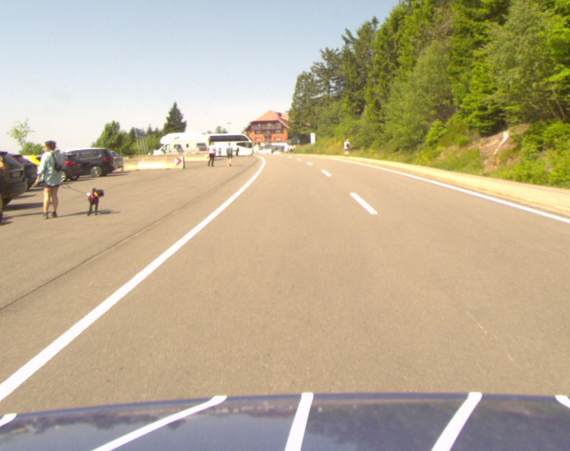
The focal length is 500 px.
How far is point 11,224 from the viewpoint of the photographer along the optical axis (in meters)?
11.8

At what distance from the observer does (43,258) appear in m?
8.02

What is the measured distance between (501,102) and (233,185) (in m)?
12.0

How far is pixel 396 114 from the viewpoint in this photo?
39.8 metres

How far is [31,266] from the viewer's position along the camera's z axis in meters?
7.46

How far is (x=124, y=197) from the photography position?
55.4ft

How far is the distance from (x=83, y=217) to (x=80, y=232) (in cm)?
235

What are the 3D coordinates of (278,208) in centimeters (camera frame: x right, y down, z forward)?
(-11, -49, 1250)

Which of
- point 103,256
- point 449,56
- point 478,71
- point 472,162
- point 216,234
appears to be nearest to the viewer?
point 103,256

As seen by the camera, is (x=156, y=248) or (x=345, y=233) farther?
(x=345, y=233)

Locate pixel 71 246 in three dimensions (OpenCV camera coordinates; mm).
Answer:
(-3619, 291, 8843)

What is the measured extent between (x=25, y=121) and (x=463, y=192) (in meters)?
31.4

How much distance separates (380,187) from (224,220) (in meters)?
7.64

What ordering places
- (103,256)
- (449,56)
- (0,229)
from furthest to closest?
(449,56) > (0,229) > (103,256)

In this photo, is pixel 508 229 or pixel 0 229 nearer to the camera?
pixel 508 229

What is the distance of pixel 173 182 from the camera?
21.7m

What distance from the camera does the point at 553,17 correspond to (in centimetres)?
2024

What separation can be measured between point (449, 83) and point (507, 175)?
50.5 ft

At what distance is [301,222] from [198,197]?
6.31 m

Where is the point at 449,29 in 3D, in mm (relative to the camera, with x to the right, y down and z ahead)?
(12840, -15172, 35926)

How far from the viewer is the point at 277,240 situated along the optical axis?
861 cm

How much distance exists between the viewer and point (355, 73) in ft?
228

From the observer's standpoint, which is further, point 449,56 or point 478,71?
point 449,56
